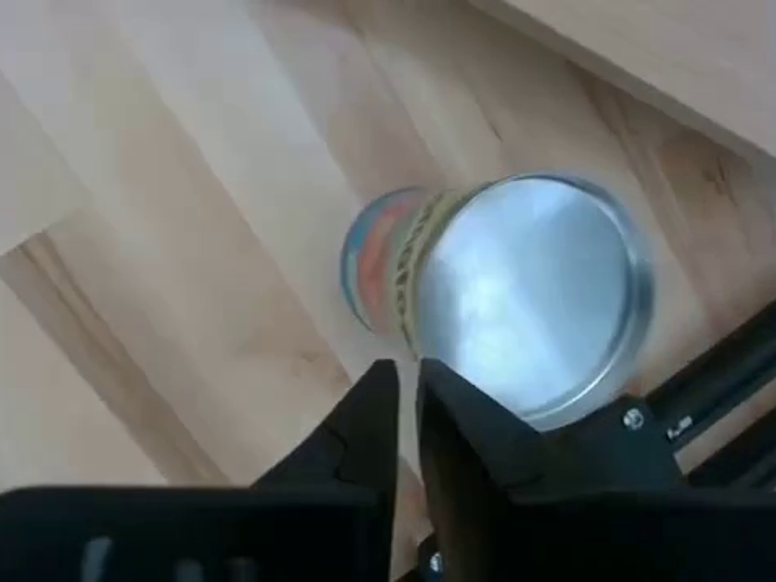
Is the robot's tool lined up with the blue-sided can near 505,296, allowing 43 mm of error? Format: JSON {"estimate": true}
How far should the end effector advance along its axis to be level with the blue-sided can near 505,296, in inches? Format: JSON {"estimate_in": 0.5}
